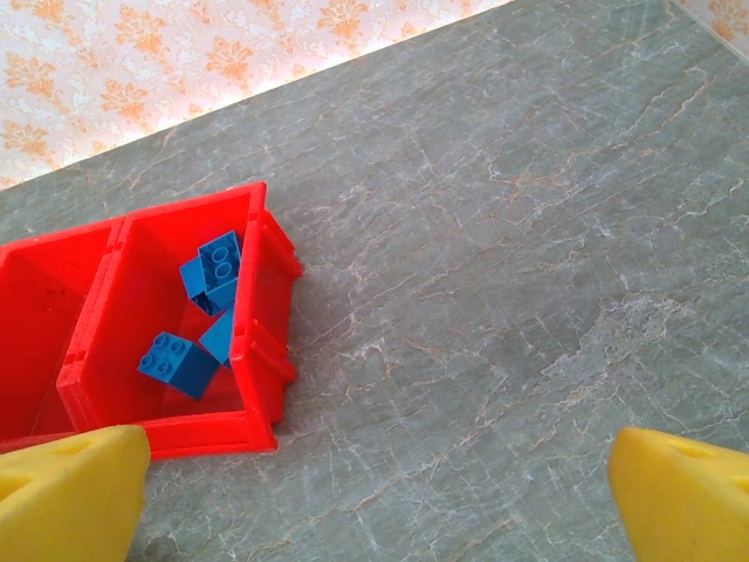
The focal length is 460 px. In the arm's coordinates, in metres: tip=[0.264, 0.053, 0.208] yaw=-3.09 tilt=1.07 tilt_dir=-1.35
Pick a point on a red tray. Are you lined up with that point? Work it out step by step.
Red tray: at (131, 256)
Spot straight below the gripper: (486, 532)
Error right in the image ≈ -0.232 m
Error up in the image ≈ 0.181 m
Image right, in the arm's axes = (cos(yaw), sin(yaw)) = (cos(-3.09), sin(-3.09)) = (-0.999, -0.052)
Image up, in the arm's axes = (-sin(yaw), cos(yaw)) = (0.052, -0.999)
Move = error right × image right + error up × image up = -0.232 × (-0.999, -0.052) + 0.181 × (0.052, -0.999) = (0.241, -0.169) m
Goal = tip + move = (0.264, 0.053) + (0.241, -0.169) = (0.505, -0.116) m
Length of the move = √(0.241² + (-0.169)²) = 0.294 m
Lined up (within 0.02 m)? 0.294 ≥ 0.02, so no
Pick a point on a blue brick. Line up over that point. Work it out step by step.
Blue brick: at (176, 362)
Spot straight below the gripper: (486, 532)
Error right in the image ≈ -0.194 m
Error up in the image ≈ 0.104 m
Image right, in the arm's axes = (cos(yaw), sin(yaw)) = (cos(-3.09), sin(-3.09)) = (-0.999, -0.052)
Image up, in the arm's axes = (-sin(yaw), cos(yaw)) = (0.052, -0.999)
Move = error right × image right + error up × image up = -0.194 × (-0.999, -0.052) + 0.104 × (0.052, -0.999) = (0.199, -0.094) m
Goal = tip + move = (0.264, 0.053) + (0.199, -0.094) = (0.463, -0.041) m
Length of the move = √(0.199² + (-0.094)²) = 0.220 m
Lined up before the move (within 0.02 m)? 0.220 ≥ 0.02, so no
